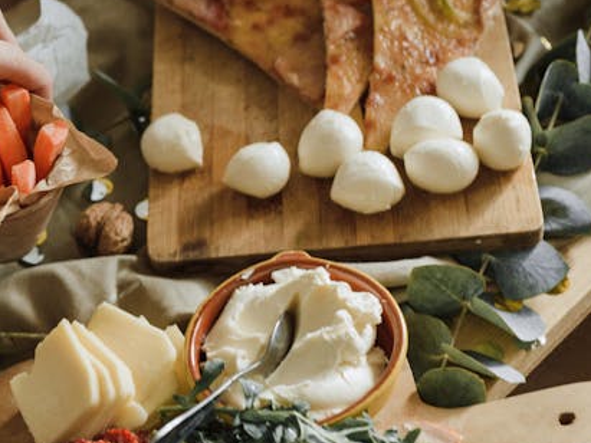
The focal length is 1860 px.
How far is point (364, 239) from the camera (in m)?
1.12
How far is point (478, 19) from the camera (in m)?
1.21
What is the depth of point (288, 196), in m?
1.15
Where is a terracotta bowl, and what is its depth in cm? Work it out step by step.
Position in the image: (340, 273)
Edges: (204, 299), (406, 345)
Apparent span = √((406 - 204)² + (345 - 299)²) = 207 px
Physical span ≈ 11.5 cm
Distance from the camera = focal length · physical span / apparent span = 1860 · 11.5 / 207 = 103.3 cm
